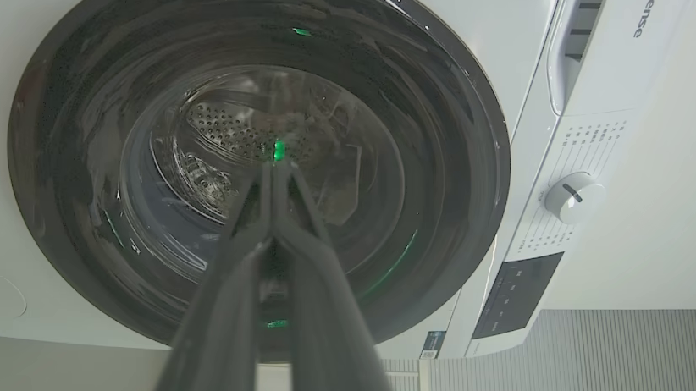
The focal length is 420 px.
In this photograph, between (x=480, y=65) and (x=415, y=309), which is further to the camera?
(x=415, y=309)

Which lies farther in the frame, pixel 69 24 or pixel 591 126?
pixel 591 126

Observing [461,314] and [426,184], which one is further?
[461,314]

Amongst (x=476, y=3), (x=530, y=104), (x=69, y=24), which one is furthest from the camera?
(x=530, y=104)

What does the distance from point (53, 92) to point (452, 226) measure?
0.415 m

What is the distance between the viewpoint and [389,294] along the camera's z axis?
1.718 ft

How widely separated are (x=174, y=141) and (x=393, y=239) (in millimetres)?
273

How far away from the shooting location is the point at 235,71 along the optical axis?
0.367 m

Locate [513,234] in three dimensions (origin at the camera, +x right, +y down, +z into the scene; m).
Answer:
(0.199, 0.046, 0.552)

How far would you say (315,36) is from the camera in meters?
0.334

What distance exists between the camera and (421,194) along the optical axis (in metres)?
0.457

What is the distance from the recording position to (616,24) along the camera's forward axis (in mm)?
400

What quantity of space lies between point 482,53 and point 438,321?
397 mm

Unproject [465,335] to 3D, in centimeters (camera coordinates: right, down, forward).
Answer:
(17.3, 20.8, 68.5)

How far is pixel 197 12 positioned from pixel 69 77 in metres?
0.133

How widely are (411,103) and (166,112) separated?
0.244 m

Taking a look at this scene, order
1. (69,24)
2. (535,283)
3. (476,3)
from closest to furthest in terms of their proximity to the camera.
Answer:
(69,24)
(476,3)
(535,283)

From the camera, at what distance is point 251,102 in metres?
0.429

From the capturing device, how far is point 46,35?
323 millimetres

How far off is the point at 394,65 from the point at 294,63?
0.283 feet

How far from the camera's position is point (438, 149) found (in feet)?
1.376

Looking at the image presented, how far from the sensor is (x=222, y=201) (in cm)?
52.1

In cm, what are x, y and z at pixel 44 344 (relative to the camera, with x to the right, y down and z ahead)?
(-61.2, 30.9, 78.9)
